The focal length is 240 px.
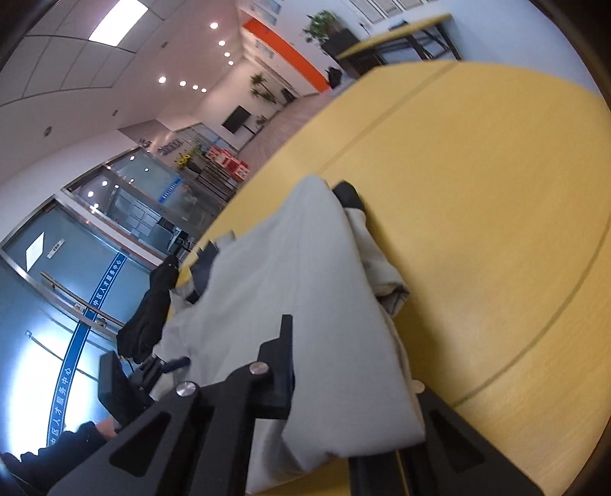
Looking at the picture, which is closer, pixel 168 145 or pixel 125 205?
pixel 125 205

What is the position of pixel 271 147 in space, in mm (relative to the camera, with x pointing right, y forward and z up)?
(-470, 3917, 2097)

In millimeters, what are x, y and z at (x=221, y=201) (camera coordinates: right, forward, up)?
(-1406, 4123, 1126)

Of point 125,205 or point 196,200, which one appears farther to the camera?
point 196,200

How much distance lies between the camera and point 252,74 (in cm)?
499.3

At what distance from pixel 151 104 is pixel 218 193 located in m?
2.640

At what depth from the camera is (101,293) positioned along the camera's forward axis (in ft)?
4.823

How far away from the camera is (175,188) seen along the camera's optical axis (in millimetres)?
3405

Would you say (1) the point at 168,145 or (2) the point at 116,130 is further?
(1) the point at 168,145

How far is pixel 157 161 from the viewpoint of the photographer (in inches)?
131.90

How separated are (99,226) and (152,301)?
1882 millimetres

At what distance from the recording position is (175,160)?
12.377 feet

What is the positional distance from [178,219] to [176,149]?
80.83 inches

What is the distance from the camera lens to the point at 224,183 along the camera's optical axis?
14.249ft

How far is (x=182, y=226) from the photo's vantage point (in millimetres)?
3168

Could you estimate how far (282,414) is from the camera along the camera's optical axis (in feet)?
0.209

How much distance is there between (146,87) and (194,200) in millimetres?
2533
